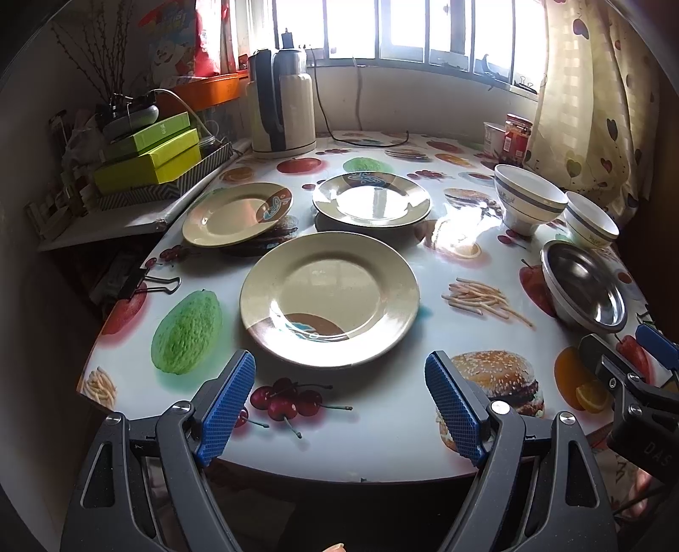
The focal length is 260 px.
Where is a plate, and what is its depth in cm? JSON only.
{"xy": [329, 299], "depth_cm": 21.8}
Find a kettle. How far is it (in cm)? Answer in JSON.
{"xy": [286, 131], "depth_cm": 45.0}
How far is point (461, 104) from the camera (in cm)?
56.5
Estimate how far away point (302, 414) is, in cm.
15.4
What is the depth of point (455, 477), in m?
0.117
